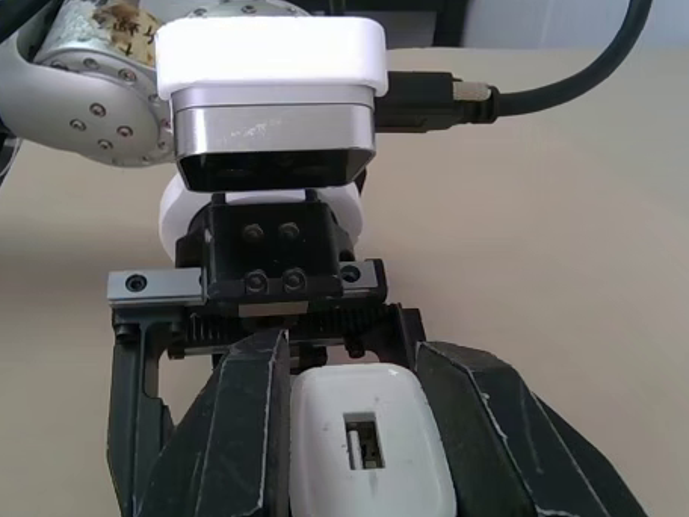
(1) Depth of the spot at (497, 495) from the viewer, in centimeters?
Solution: About 6.5 centimeters.
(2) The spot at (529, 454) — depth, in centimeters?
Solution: About 6.5 centimeters.
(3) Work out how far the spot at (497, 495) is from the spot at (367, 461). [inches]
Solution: They're about 0.8 inches apart.
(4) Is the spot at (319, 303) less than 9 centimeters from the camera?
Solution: Nope
